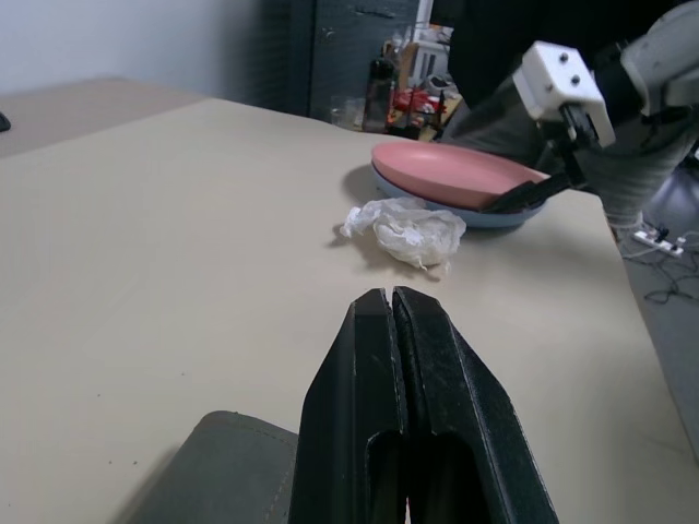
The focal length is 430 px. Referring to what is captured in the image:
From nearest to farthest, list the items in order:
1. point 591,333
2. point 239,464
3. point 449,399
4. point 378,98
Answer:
point 449,399 → point 239,464 → point 591,333 → point 378,98

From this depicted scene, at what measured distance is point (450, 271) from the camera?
0.340 metres

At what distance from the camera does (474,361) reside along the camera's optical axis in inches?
2.75

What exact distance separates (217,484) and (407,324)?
11.2 cm

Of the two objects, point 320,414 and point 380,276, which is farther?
point 380,276

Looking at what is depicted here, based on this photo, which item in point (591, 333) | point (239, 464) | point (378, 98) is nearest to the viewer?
point (239, 464)

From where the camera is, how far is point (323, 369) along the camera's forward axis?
2.80 inches

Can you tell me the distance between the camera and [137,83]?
2.423ft

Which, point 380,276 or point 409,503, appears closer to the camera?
point 409,503

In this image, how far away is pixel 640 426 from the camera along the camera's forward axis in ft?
0.766

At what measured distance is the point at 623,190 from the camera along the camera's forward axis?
738mm

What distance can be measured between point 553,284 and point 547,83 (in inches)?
6.01

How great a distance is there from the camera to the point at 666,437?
22.9cm

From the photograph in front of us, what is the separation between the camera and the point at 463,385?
0.064 meters

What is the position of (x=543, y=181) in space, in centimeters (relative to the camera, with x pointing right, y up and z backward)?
(16.7, 7.2, -37.1)

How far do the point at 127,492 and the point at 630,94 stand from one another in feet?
1.285

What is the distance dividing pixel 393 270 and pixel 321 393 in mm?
269

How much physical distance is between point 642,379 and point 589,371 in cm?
3.4

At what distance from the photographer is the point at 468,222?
0.397 m

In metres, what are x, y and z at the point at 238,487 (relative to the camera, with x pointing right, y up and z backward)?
(-0.038, -0.077, -0.148)

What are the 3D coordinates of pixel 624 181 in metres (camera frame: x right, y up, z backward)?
(0.467, 0.141, -0.727)

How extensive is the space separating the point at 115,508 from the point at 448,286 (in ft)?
0.790

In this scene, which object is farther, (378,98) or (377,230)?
(378,98)
